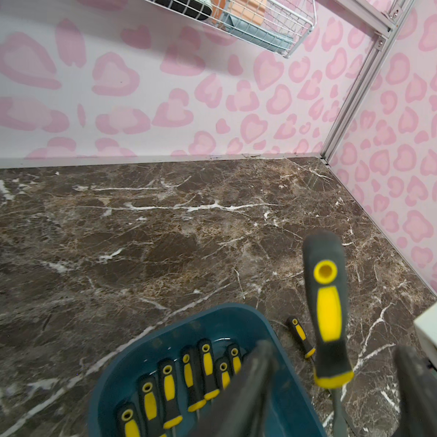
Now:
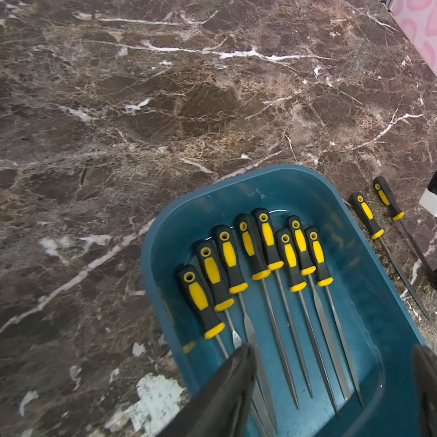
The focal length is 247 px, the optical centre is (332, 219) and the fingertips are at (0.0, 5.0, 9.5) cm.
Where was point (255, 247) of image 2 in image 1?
[194, 378]
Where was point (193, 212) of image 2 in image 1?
[142, 350]
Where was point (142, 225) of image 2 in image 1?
[91, 364]
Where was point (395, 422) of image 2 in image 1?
out of view
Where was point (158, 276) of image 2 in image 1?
[101, 416]
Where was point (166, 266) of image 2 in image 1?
[108, 405]
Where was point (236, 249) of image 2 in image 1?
[176, 382]
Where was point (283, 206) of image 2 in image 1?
[225, 334]
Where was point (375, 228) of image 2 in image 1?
[308, 347]
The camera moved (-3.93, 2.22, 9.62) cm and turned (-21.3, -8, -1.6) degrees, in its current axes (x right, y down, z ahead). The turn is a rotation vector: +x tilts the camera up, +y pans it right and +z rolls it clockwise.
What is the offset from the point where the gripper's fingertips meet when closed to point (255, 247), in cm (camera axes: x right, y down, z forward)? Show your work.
Match in image 1: (194, 378)
Lens distortion: small, but non-square pixels can throw off triangulation
Estimated depth ≈ 23.9 cm
Right of the camera = (x - centre x) * depth / focal length = (255 - 332) * 23.9 / 247 = -7.5 cm
Down from the camera = (y - centre y) * depth / focal length = (247 - 219) * 23.9 / 247 = 2.7 cm
Offset = (right, down, depth) - fingertips = (-7.5, 2.7, 23.9) - (0.0, 5.0, 9.5) = (-7.5, -2.3, 14.4) cm
Between the fingers? no
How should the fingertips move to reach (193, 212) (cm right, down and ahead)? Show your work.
Match in image 1: (142, 350)
Lens distortion: small, but non-square pixels can throw off triangulation
Estimated depth ≈ 20.1 cm
Right of the camera = (x - centre x) * depth / focal length = (193 - 332) * 20.1 / 247 = -11.3 cm
Down from the camera = (y - centre y) * depth / focal length = (212 - 219) * 20.1 / 247 = -0.6 cm
Offset = (right, down, depth) - fingertips = (-11.3, -0.6, 20.1) - (0.0, 5.0, 9.5) = (-11.3, -5.6, 10.6) cm
Between the fingers? no
